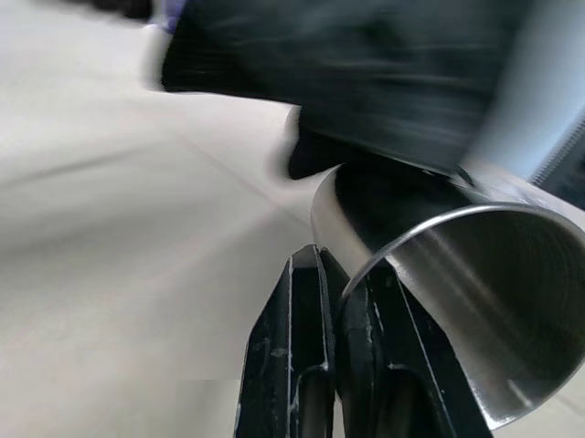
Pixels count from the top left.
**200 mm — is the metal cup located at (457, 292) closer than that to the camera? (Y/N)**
Y

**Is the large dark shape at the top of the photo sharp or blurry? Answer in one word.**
Blurry

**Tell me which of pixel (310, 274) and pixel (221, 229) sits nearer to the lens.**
That would be pixel (310, 274).

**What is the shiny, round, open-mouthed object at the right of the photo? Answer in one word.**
Cup

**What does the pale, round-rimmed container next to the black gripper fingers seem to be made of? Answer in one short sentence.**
It seems to be made of metal.

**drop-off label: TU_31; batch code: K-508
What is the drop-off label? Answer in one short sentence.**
The drop-off label is TU_31.

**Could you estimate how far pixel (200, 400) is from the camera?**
Looks like 124 mm.

